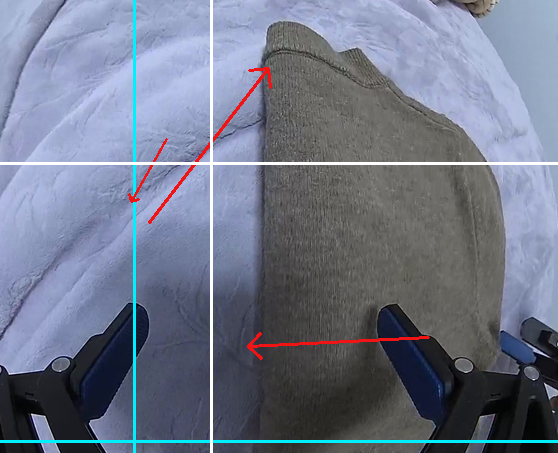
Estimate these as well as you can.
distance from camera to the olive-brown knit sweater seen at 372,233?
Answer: 5.6 inches
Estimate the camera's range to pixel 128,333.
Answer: 3.6 inches
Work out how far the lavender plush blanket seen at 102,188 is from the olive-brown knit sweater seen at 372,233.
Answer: 5.8 inches
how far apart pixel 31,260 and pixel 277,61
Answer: 7.4 inches
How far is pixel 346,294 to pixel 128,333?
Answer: 3.9 inches
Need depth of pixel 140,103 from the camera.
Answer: 5.3 inches
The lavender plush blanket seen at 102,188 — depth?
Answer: 5.0 inches
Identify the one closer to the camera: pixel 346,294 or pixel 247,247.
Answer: pixel 346,294
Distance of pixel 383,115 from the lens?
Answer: 6.9 inches
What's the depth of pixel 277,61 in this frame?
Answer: 5.9 inches
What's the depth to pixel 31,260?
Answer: 4.1 inches
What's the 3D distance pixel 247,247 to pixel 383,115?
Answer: 5.1 inches
